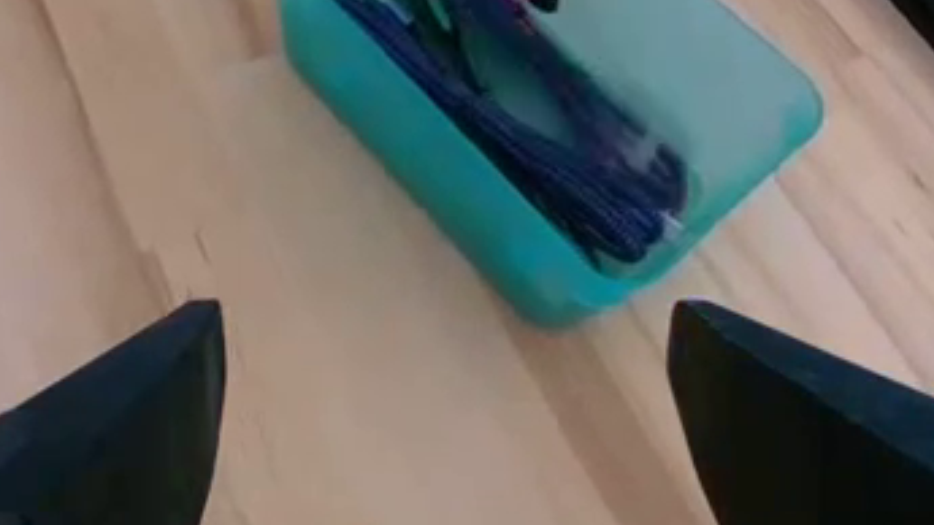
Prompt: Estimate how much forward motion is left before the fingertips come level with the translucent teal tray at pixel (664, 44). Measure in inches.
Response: ~10.4 in.

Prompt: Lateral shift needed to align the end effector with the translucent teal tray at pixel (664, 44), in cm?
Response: 10.7 cm to the right.

